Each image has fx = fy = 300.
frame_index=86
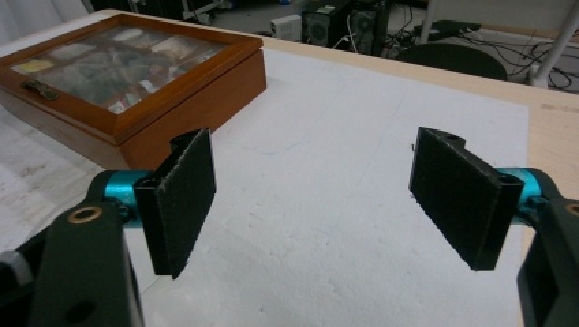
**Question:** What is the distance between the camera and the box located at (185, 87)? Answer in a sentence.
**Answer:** The distance from the camera to the box located at (185, 87) is 269mm.

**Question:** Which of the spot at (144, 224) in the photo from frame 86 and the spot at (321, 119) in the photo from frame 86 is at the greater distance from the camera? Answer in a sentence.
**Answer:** Of the spot at (144, 224) in the photo from frame 86 and the spot at (321, 119) in the photo from frame 86, the camera is farther from the spot at (321, 119) in the photo from frame 86.

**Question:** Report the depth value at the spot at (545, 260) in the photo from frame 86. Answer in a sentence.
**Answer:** The estimated depth of the spot at (545, 260) in the photo from frame 86 from the camera is 65mm.

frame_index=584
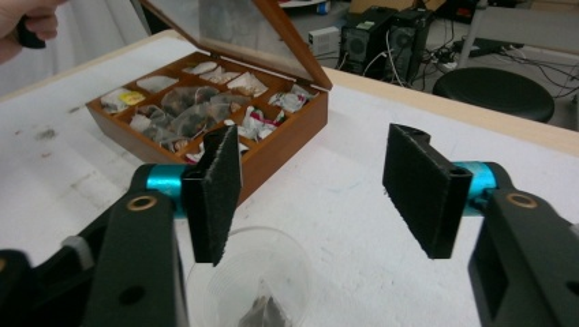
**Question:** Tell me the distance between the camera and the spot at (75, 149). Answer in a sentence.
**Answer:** Seen from the camera, the spot at (75, 149) lies at a depth of 407mm.

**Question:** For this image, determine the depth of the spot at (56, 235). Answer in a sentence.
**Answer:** From the look of it, the spot at (56, 235) is 305mm from the camera.

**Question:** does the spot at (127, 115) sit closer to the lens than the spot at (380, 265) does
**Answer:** Nope

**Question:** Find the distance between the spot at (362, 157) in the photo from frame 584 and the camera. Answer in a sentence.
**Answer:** The z-distance from the camera to the spot at (362, 157) in the photo from frame 584 is 361mm.

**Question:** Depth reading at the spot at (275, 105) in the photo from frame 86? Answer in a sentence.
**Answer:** From the look of it, the spot at (275, 105) in the photo from frame 86 is 348mm from the camera.

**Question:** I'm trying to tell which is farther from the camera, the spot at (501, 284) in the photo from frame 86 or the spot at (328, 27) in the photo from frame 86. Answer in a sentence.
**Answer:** Between the spot at (328, 27) in the photo from frame 86 and the spot at (501, 284) in the photo from frame 86, the one that lies farther from the camera is the spot at (328, 27) in the photo from frame 86.

